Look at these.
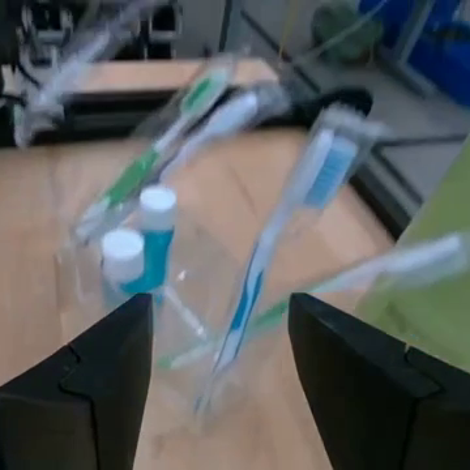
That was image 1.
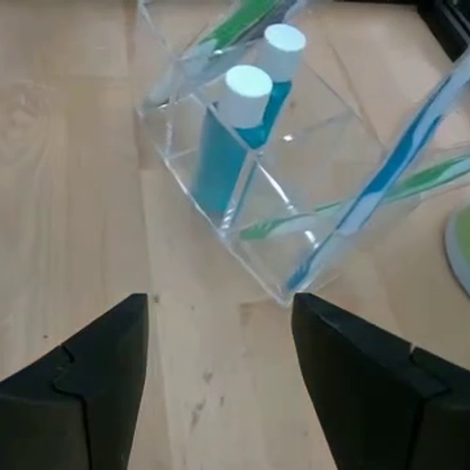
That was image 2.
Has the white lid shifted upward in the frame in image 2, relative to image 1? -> Yes
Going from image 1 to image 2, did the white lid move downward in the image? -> No
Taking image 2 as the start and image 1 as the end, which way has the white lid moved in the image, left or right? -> Left
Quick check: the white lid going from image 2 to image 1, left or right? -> Left
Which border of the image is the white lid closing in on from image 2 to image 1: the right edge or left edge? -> Left edge
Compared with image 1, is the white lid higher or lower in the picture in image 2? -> Higher
